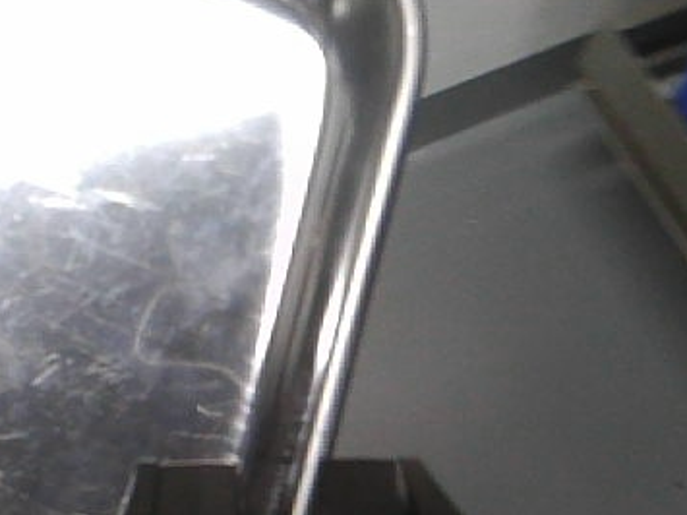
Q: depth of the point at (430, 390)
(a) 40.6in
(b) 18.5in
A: a
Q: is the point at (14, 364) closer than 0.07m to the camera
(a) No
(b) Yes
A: a
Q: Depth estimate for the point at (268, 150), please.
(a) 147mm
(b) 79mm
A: a
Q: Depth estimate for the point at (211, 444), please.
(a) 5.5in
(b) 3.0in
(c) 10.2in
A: a
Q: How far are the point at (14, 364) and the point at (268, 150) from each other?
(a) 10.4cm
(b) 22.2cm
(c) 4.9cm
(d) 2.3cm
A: c
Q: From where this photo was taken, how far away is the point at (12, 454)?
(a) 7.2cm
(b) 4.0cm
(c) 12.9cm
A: c
